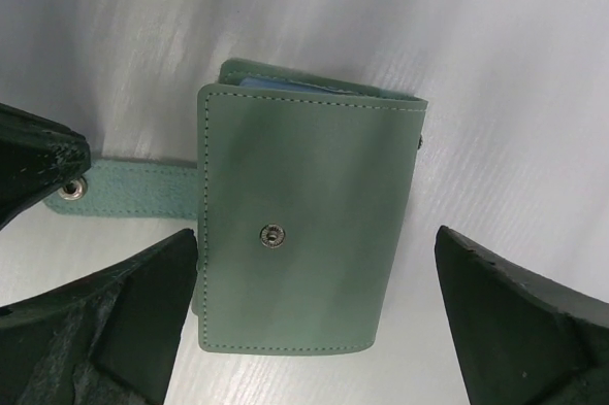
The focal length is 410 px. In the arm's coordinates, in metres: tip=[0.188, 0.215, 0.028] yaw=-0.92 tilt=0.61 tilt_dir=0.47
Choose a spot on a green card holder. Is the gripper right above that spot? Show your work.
Green card holder: at (308, 210)
Going straight down, the gripper lands at: (318, 237)
Offset right in the picture: about -0.004 m
Offset up in the picture: about 0.012 m
Picture right, in the arm's axes = (cos(yaw), sin(yaw)) = (cos(-0.92), sin(-0.92)) = (0.606, -0.796)
Picture up, in the arm's axes = (-sin(yaw), cos(yaw)) = (0.796, 0.606)
Move = offset right * picture right + offset up * picture up = -0.004 * (0.606, -0.796) + 0.012 * (0.796, 0.606) = (0.007, 0.010) m
Target = tip + move = (0.188, 0.215) + (0.007, 0.010) = (0.195, 0.225) m
Distance to move = sqrt(0.007^2 + 0.010^2) = 0.012 m
Lined up (within 0.02 m)? 0.012 < 0.02, so yes
